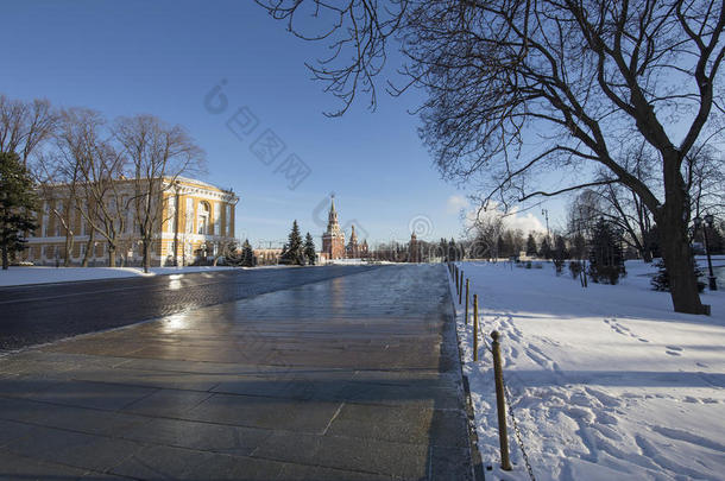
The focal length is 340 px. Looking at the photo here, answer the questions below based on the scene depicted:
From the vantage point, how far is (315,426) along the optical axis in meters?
3.04

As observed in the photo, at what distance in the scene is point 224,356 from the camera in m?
5.21

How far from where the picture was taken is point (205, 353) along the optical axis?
5.41 meters

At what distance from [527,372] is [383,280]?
1641 cm

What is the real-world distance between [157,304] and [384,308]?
7462 millimetres

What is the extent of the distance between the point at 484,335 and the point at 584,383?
93.3 inches

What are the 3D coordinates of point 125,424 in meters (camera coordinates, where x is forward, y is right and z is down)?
(3.16, -2.23, 1.73)

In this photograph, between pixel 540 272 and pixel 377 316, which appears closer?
pixel 377 316

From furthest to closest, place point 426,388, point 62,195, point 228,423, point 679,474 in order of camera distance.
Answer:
1. point 62,195
2. point 426,388
3. point 228,423
4. point 679,474

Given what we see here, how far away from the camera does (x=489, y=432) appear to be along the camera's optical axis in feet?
9.64

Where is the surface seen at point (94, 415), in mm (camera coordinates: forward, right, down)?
(3363, -2682, 1748)

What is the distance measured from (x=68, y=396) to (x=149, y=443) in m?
1.84

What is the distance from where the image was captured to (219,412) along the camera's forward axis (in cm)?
336

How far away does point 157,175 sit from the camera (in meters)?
36.1

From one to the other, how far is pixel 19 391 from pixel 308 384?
11.1 feet

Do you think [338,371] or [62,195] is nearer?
[338,371]

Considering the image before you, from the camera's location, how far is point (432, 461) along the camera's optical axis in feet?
8.34

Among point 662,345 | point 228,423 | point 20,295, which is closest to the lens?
point 228,423

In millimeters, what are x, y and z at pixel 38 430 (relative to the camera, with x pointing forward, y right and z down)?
(3059, -2947, 1730)

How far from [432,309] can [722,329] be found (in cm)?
615

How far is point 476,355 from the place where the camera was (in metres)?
4.89

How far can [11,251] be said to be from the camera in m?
26.1

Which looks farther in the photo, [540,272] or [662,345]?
[540,272]
